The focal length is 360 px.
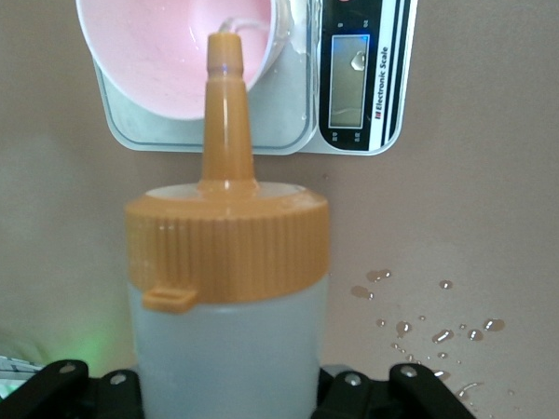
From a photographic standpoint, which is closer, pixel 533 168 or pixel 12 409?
pixel 12 409

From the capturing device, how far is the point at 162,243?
71 mm

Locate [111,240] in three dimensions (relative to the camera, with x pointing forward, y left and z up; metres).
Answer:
(0.354, 0.167, -0.031)

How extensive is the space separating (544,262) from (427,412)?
239 mm

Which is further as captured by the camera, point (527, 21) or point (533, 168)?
point (533, 168)

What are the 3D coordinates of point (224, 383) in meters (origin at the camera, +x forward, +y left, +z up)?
(0.079, 0.012, -0.038)

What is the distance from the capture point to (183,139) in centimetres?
24.7

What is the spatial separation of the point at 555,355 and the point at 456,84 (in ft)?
0.789

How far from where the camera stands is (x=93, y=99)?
0.290 metres

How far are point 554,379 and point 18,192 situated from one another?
524 mm

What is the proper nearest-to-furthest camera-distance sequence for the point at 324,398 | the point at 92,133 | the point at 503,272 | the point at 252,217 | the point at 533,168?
1. the point at 252,217
2. the point at 324,398
3. the point at 533,168
4. the point at 503,272
5. the point at 92,133

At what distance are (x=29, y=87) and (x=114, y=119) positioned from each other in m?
0.113

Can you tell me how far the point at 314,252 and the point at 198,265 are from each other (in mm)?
33

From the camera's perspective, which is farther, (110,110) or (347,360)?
(347,360)

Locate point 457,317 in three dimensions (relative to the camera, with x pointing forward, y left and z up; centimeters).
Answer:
(30.2, -15.0, -9.1)

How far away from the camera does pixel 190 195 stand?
3.13 inches

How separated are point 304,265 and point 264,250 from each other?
0.016 meters

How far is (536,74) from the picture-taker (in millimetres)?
217

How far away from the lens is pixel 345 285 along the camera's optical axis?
313 millimetres

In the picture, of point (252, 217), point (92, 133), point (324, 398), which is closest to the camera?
point (252, 217)

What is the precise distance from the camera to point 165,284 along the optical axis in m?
0.072

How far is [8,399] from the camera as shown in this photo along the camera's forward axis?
0.088m

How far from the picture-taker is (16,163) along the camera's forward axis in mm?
338
